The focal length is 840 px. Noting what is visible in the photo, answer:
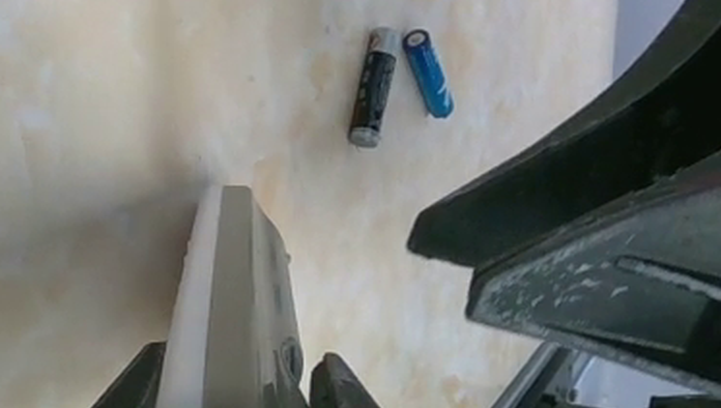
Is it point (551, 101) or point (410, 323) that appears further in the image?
point (551, 101)

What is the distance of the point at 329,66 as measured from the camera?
0.919 feet

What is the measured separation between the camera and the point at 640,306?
21.3cm

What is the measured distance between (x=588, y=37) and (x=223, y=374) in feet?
1.899

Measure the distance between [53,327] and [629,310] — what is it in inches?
5.39

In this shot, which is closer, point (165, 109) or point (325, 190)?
point (165, 109)

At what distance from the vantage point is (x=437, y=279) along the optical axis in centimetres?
39.5

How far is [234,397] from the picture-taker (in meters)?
0.103

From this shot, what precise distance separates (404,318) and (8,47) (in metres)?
0.236

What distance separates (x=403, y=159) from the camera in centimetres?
34.6

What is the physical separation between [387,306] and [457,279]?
8.5 centimetres

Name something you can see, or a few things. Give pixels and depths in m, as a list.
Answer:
- dark grey battery (372,86): 0.300 m
- remote (234,364): 0.111 m
- blue battery (428,72): 0.343 m

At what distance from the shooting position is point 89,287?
0.184 meters

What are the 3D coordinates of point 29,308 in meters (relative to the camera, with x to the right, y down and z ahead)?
(-0.070, 0.022, 0.167)

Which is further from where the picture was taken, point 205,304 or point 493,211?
point 493,211

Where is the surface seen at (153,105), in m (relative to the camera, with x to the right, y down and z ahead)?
(-0.050, -0.024, 0.200)

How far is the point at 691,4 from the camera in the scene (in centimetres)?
25.5

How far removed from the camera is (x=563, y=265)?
0.661ft
